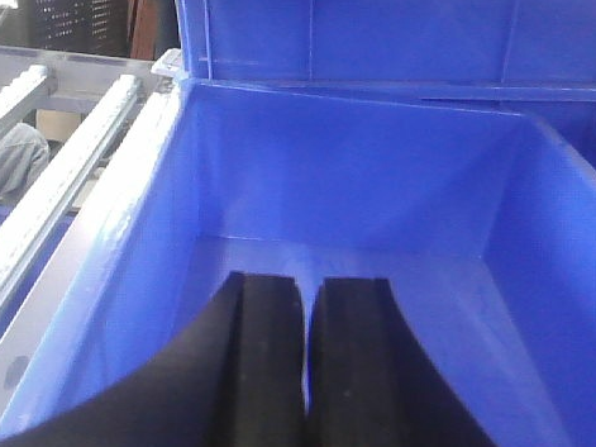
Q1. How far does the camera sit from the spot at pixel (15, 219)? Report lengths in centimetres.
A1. 66.0 centimetres

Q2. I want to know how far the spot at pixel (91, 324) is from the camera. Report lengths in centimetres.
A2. 29.3 centimetres

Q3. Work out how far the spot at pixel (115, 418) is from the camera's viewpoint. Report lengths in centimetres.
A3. 7.2 centimetres

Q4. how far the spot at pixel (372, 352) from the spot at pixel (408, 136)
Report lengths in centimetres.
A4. 50.6 centimetres

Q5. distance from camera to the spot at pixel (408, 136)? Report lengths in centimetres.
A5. 58.0 centimetres

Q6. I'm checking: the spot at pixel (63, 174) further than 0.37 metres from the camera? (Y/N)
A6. Y

